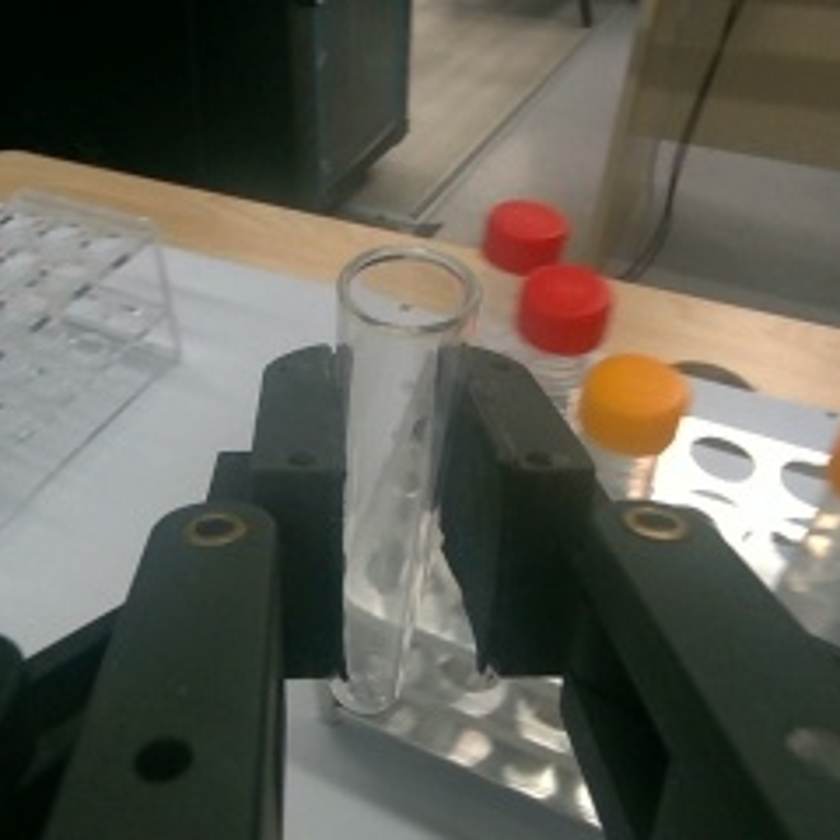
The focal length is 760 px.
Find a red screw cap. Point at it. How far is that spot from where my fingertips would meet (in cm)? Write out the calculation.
Where the fingertips would meet: pixel (395, 478), depth ≈ 11.2 cm
Red screw cap: pixel (523, 243), depth ≈ 18.9 cm
Ahead = object depth - fingertip depth = 18.9 - 11.2 = 7.7 cm
Right of the fingertips ≈ 3.8 cm
Down from the fingertips ≈ -5.3 cm
Straight-line distance = √(ahead² + right² + down²) = √(7.7² + 3.8² + (-5.3)²) = 10.1 cm
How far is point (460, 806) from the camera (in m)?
0.216
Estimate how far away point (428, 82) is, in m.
2.566
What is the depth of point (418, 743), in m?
0.216
